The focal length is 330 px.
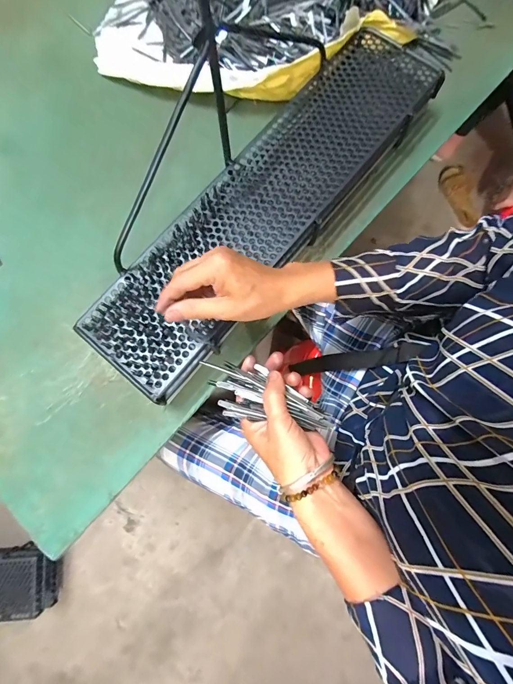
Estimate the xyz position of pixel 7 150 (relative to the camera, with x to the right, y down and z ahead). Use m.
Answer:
(-0.408, -0.314, 0.534)

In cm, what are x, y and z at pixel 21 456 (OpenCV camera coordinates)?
(-31.0, 15.2, 43.0)

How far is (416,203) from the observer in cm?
130.0

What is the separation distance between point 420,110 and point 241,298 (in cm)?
42.2

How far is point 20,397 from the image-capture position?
0.453 meters

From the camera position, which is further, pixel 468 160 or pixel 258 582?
pixel 468 160

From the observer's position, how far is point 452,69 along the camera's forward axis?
0.559 meters

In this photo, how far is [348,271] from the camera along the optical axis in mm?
316

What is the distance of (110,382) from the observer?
0.451 meters

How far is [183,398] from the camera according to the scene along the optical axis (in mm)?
443

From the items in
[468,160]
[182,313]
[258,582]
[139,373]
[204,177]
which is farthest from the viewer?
[468,160]

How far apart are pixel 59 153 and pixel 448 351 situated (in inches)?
24.97

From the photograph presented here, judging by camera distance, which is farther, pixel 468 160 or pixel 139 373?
pixel 468 160

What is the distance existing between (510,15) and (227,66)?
530mm

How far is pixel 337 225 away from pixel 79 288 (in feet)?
1.301

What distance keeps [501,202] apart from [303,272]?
3.557ft

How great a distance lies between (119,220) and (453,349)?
18.75 inches

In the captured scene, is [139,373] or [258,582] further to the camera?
[258,582]

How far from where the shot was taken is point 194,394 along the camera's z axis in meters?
0.444

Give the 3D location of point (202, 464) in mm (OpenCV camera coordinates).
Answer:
(-85, 192, 510)

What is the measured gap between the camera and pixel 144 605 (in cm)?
93.0

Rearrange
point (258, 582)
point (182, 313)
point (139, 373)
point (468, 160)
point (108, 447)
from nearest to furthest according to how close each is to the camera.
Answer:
1. point (182, 313)
2. point (139, 373)
3. point (108, 447)
4. point (258, 582)
5. point (468, 160)

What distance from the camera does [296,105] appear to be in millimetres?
466
